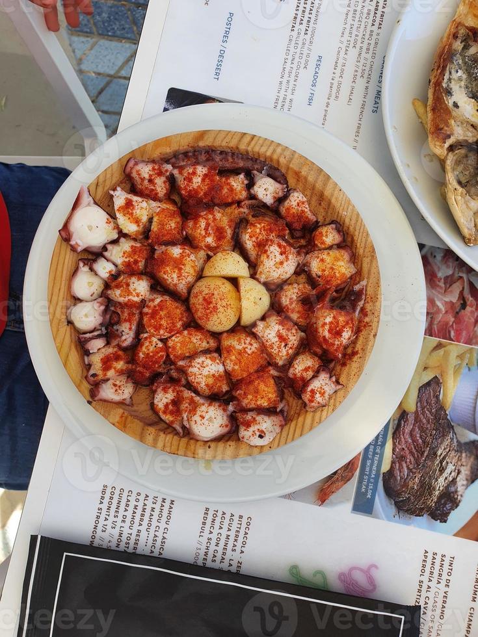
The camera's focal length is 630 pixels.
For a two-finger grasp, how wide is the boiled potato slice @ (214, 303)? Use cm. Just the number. 3.4
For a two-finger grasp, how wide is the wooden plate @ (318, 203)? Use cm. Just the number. 22.6
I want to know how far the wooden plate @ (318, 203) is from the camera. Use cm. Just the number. 43.9
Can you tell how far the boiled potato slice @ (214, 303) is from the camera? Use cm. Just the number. 42.5
